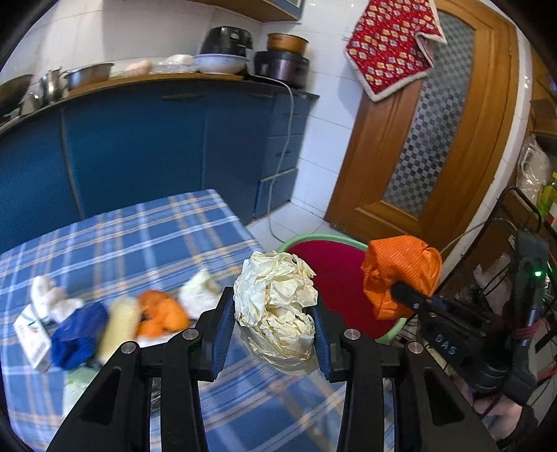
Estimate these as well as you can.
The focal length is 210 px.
The distance between the lens and the blue checked tablecloth at pixel (139, 236) is 295mm.
Of the spot at pixel (375, 264) and the spot at pixel (129, 186), the one in front from the camera's view is the spot at pixel (375, 264).
As far as I can tell, the spot at pixel (330, 76) is 952mm from the camera.
In the real scene, the blue checked tablecloth at pixel (139, 236) and the spot at pixel (175, 292) are separated by 129mm, point to point.
The spot at pixel (426, 361) appears at a camera distance of 52mm.
The spot at pixel (355, 137) is at a depth of 1028mm.
Looking through the camera, the spot at pixel (175, 292) is about 237mm away.
The distance from the camera to the spot at pixel (132, 305) is 183mm.
